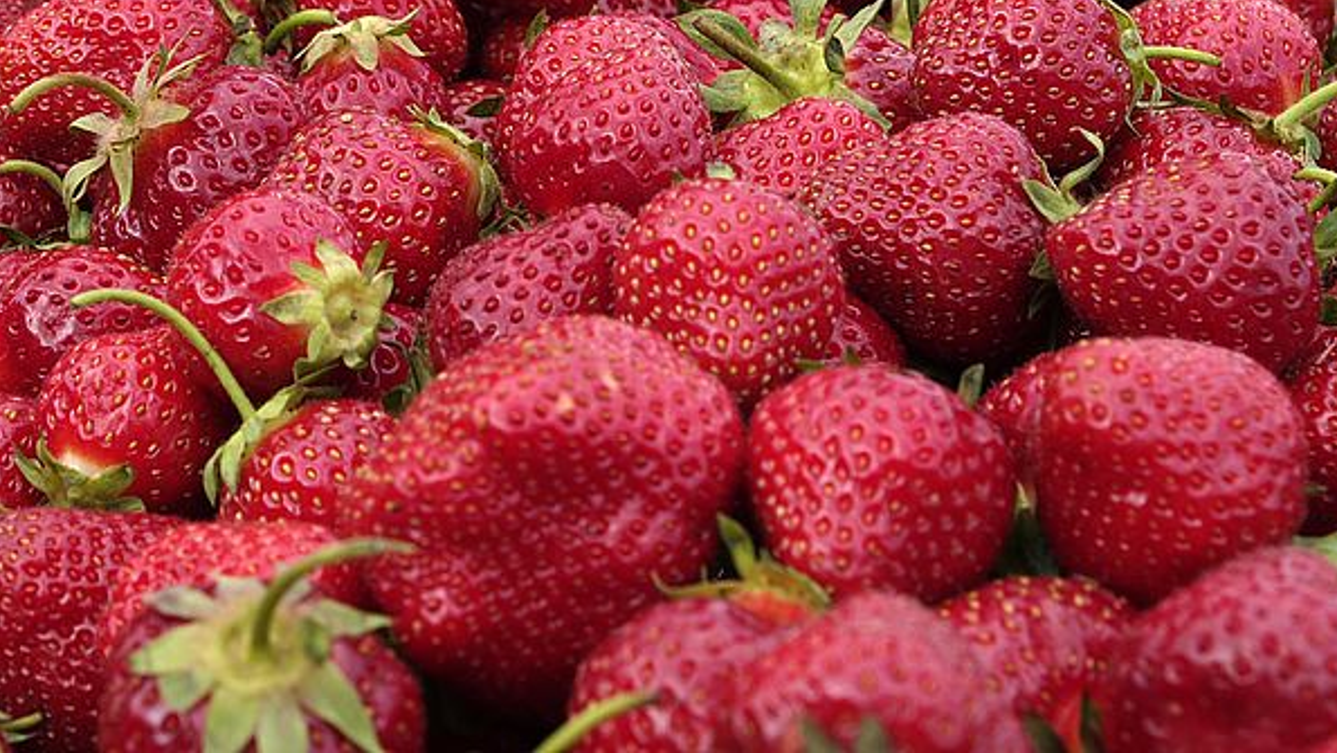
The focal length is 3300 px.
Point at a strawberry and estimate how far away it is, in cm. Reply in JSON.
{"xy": [544, 488], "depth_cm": 34.4}
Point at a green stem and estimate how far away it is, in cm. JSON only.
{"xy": [180, 331], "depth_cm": 38.6}
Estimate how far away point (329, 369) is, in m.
0.387
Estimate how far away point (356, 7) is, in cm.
45.9
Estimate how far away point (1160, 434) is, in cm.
34.8
